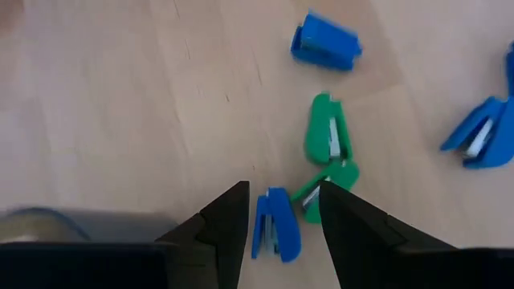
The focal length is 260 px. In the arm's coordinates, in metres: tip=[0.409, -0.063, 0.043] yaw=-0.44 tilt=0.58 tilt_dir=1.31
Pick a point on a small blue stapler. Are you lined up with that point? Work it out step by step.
Small blue stapler: pixel (276, 225)
Spot straight below the gripper: (285, 195)
Error right in the image ≈ -0.005 m
Error up in the image ≈ -0.016 m
Image right, in the arm's axes = (cos(yaw), sin(yaw)) = (cos(-0.44), sin(-0.44)) = (0.905, -0.426)
Image up, in the arm's axes = (-sin(yaw), cos(yaw)) = (0.426, 0.905)
Move = error right × image right + error up × image up = -0.005 × (0.905, -0.426) + (-0.016) × (0.426, 0.905) = (-0.011, -0.012) m
Goal = tip + move = (0.409, -0.063) + (-0.011, -0.012) = (0.398, -0.075) m
Distance to move = √((-0.011)² + (-0.012)²) = 0.016 m
Lined up (within 0.02 m)? 0.016 < 0.02, so yes
